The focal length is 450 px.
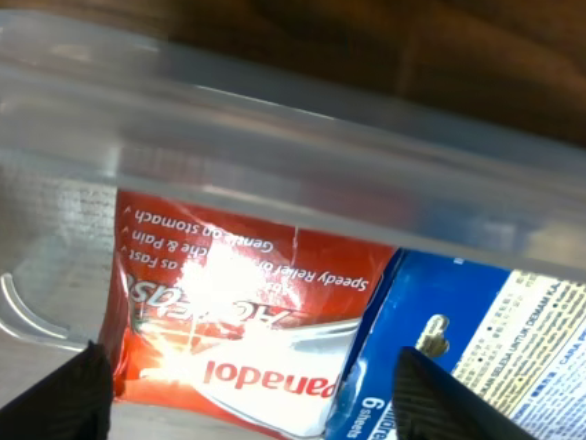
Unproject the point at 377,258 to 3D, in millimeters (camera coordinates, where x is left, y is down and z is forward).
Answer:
(-19, 9, 106)

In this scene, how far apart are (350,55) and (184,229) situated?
64mm

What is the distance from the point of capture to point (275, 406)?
0.399 ft

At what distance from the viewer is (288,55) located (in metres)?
0.12

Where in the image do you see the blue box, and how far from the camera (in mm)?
(532, 357), 142 mm

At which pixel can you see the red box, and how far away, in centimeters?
(230, 331), 10.9 centimeters

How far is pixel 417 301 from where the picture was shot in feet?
0.41

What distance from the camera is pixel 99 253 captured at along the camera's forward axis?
0.14 metres

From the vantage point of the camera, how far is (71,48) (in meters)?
0.11

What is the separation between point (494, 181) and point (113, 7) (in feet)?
0.38

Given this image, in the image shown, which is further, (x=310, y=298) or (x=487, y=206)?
(x=487, y=206)

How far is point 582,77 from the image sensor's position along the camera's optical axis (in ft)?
0.43

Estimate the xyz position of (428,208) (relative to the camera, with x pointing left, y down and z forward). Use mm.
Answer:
(-39, -3, 134)

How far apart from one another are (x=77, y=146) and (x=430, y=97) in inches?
3.95

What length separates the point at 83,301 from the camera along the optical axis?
14.9cm

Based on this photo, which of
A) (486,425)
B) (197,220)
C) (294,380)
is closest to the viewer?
(486,425)

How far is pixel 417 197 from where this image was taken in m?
0.13

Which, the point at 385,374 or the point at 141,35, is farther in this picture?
the point at 385,374

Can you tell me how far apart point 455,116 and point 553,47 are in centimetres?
3.0
